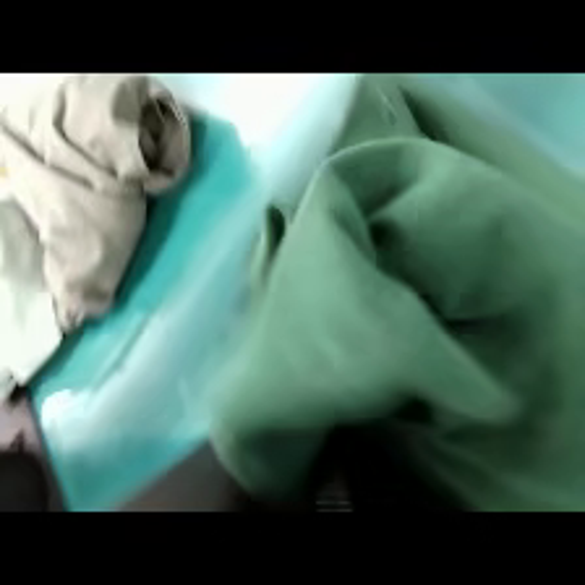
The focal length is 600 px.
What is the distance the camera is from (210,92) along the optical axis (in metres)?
0.477

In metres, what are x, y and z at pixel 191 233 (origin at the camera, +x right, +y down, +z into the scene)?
(-0.049, -0.072, 0.469)

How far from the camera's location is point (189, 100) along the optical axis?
491mm

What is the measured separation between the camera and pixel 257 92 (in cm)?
44.4

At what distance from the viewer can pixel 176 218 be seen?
48.1cm

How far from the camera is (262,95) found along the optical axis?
440 millimetres

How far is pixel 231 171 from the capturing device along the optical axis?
45.0 centimetres

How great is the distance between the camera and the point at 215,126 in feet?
1.532

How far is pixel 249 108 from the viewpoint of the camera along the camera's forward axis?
446 mm

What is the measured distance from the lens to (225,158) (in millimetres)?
455
